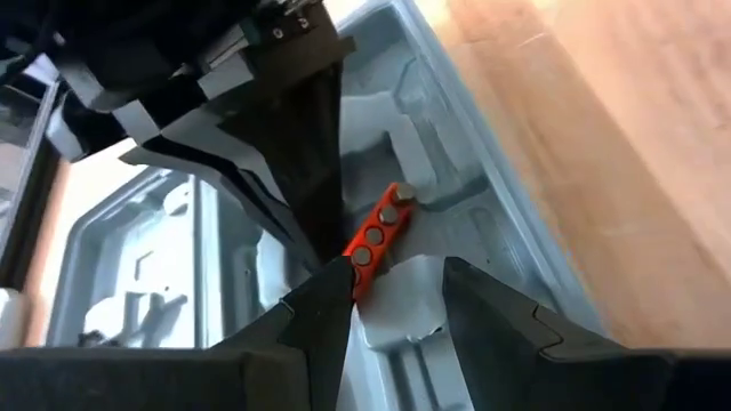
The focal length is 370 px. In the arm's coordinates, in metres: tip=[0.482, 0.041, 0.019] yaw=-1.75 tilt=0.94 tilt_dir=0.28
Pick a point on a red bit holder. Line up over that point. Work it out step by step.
Red bit holder: at (386, 220)
Spot straight below the gripper: (412, 278)
Offset right in the picture ≈ -0.007 m
Offset up in the picture ≈ 0.020 m
Picture right, in the arm's axes = (cos(yaw), sin(yaw)) = (cos(-1.75), sin(-1.75)) = (-0.178, -0.984)
Picture up, in the arm's axes = (-sin(yaw), cos(yaw)) = (0.984, -0.178)
Move = offset right · picture right + offset up · picture up = -0.007 · (-0.178, -0.984) + 0.020 · (0.984, -0.178) = (0.021, 0.003) m
New position = tip + move = (0.482, 0.041) + (0.021, 0.003) = (0.503, 0.044) m
Distance to move = √(0.021² + 0.003²) = 0.021 m
Lined up before moving (within 0.02 m)? 0.021 ≥ 0.02, so no
